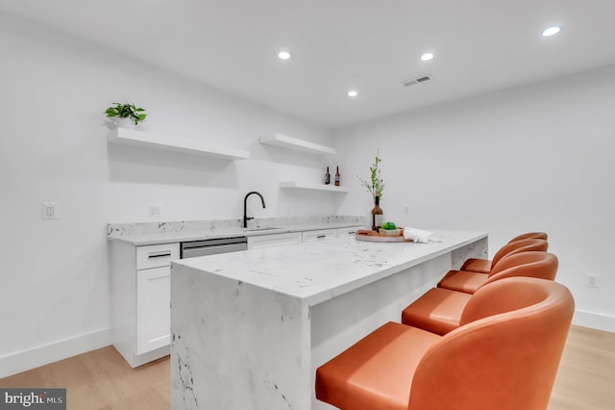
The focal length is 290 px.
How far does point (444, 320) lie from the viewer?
123 cm

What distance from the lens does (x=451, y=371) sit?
0.60 m

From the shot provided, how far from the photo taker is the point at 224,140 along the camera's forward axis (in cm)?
343

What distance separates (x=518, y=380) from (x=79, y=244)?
288cm

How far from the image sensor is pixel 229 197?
3469 mm

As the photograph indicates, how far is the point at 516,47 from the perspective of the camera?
252 cm

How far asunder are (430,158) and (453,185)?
0.47 meters

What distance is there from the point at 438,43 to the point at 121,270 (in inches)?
125

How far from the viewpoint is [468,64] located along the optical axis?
2826mm

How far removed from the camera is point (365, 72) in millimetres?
2992

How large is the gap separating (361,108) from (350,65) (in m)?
1.25

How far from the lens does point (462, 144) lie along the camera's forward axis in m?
3.70

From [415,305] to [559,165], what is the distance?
2.85 m

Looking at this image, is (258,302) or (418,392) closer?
(418,392)

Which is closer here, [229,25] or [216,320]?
[216,320]

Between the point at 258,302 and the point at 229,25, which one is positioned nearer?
the point at 258,302

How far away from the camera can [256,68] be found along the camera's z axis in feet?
9.52

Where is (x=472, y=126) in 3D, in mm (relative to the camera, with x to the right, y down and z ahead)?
(2038, -968, 3625)

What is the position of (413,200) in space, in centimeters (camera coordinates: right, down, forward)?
(149, -6, 412)

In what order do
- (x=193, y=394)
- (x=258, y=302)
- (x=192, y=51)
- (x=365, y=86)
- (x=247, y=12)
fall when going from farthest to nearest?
(x=365, y=86), (x=192, y=51), (x=247, y=12), (x=193, y=394), (x=258, y=302)

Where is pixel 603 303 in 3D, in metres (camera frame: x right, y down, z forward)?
(2.88, 0.96, 2.84)

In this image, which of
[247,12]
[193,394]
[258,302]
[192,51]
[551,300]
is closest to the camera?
[551,300]

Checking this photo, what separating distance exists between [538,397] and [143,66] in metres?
3.44
